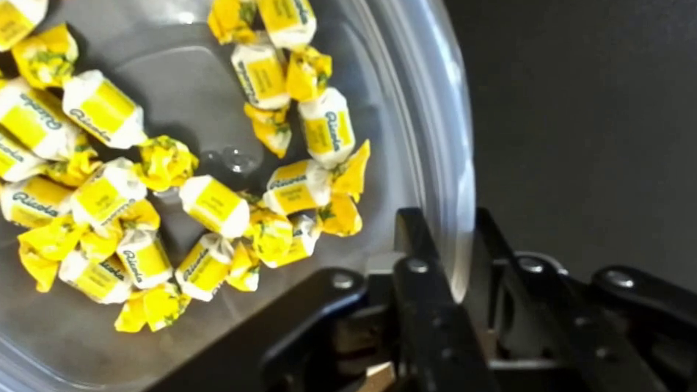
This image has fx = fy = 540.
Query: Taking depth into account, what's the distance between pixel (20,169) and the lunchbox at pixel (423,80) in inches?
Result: Approx. 5.4 inches.
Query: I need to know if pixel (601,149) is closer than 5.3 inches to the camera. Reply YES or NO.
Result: NO.
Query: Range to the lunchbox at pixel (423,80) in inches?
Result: Approx. 6.0 inches.
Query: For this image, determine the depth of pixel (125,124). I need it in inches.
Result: Approx. 7.0 inches.
